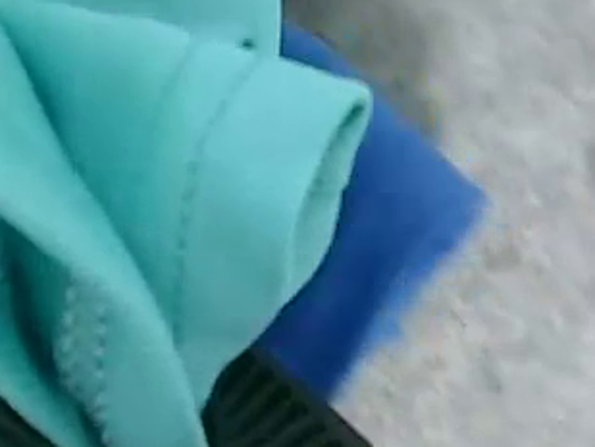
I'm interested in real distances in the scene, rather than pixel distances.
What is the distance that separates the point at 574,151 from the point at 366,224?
65 mm

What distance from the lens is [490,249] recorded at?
0.643ft

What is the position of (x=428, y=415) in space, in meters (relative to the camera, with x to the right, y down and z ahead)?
(0.030, 0.044, 0.204)

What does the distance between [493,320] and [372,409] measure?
0.111 feet

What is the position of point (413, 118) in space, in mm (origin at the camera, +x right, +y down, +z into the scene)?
(25, -23, 189)

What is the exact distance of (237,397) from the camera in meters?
0.11

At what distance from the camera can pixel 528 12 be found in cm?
18.5

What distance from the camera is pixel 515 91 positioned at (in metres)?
0.19

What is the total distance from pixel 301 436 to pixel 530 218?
10.6 centimetres

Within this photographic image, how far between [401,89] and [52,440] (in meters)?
0.11

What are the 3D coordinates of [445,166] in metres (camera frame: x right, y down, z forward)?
(0.025, -0.010, 0.149)

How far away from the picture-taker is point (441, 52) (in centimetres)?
18.6

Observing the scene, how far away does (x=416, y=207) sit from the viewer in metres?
0.15

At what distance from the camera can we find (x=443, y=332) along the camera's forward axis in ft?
0.66

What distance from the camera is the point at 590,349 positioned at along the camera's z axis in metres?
0.20

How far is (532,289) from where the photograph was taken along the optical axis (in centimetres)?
19.9
